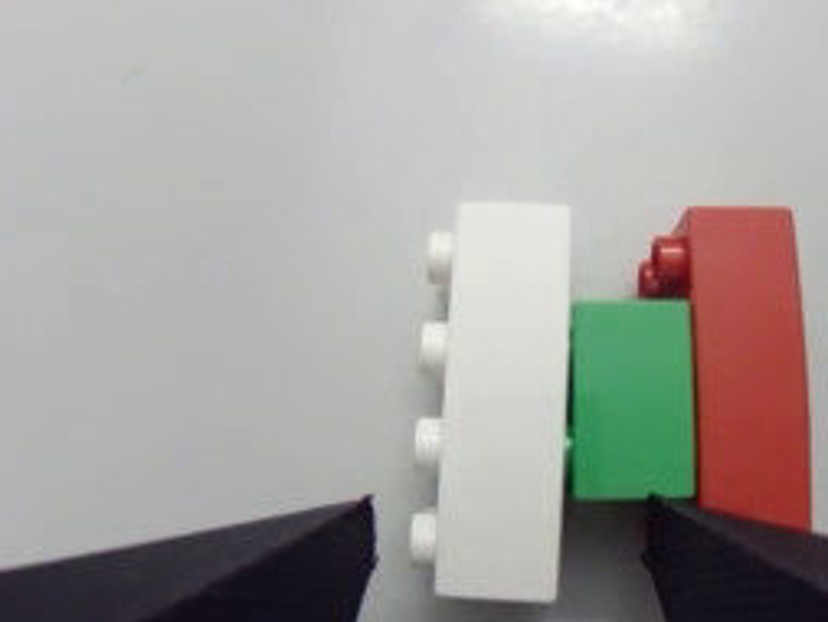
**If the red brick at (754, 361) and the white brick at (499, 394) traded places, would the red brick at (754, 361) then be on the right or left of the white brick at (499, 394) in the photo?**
left

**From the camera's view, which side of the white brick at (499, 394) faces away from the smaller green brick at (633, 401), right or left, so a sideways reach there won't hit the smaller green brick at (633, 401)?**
left

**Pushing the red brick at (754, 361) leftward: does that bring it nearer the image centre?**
yes

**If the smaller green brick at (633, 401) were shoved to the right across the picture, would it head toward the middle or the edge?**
the edge

